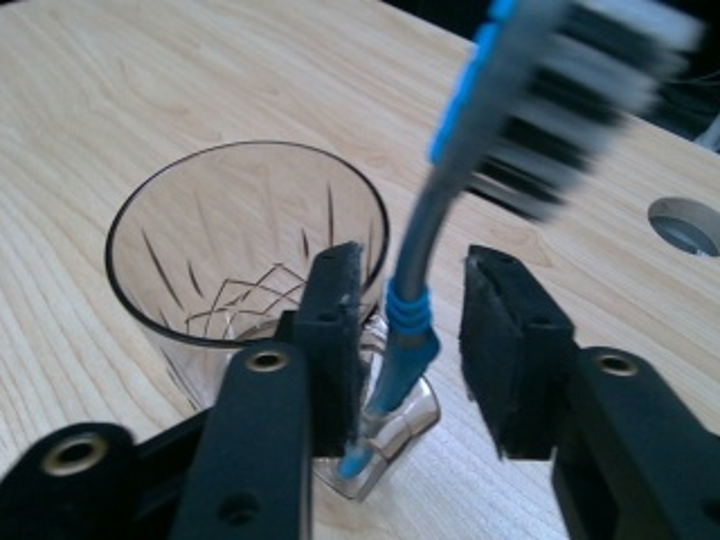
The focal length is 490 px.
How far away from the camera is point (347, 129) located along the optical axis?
0.336m

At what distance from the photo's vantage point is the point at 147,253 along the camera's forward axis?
0.492ft

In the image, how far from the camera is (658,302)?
0.249m

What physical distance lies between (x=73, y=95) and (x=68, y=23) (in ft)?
0.380

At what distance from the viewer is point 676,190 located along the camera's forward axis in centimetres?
30.6

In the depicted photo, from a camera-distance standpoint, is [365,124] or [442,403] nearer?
[442,403]

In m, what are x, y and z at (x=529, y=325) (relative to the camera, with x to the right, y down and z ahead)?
(0.026, 0.008, 0.073)

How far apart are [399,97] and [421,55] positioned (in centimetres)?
6.9

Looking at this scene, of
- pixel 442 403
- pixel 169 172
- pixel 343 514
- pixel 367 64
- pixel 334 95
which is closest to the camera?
pixel 169 172

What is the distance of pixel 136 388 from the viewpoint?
0.213m

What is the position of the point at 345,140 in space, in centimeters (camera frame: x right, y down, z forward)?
(-0.9, -8.7, 32.8)

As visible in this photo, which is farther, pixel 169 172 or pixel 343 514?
pixel 343 514

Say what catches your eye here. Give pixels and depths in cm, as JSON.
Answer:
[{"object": "mug", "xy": [235, 259], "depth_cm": 19.2}]

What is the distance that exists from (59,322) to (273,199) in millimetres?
133

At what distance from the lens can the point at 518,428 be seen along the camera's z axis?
79 mm

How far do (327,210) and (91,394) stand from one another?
0.433 ft

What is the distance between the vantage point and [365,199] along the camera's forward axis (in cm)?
15.5

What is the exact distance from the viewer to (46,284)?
0.248 meters
